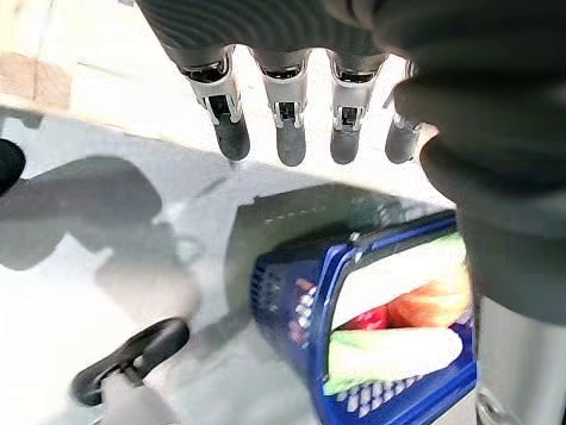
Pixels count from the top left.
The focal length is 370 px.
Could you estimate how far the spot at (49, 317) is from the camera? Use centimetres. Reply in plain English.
About 65.2 centimeters.

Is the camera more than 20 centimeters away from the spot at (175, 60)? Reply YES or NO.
NO

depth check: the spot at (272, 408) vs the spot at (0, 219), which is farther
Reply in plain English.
The spot at (272, 408), I'd say.

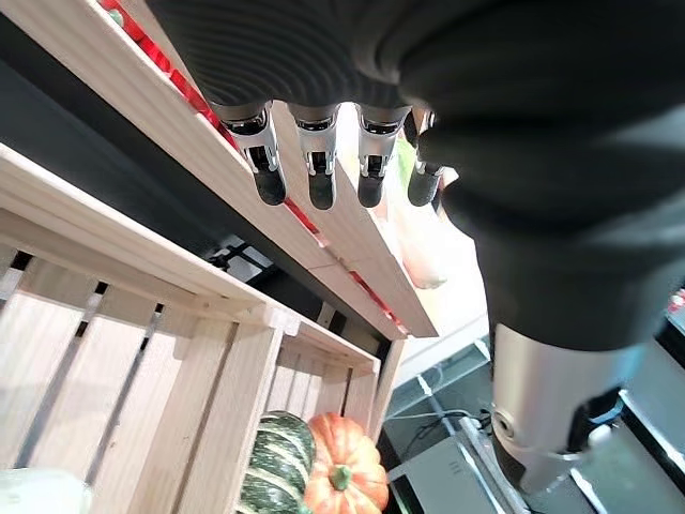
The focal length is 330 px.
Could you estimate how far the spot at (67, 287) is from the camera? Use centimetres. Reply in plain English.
About 35.5 centimeters.

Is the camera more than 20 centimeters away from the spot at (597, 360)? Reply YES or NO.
NO

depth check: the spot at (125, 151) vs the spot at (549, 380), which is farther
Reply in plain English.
The spot at (125, 151), I'd say.

